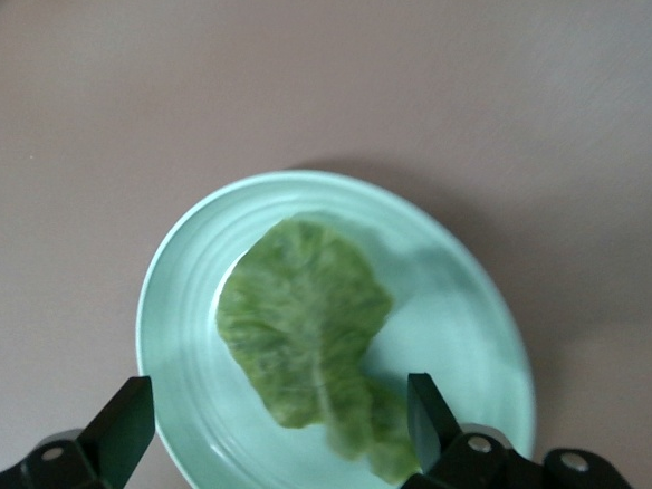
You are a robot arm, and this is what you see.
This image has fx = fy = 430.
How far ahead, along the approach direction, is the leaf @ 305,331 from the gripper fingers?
43 mm
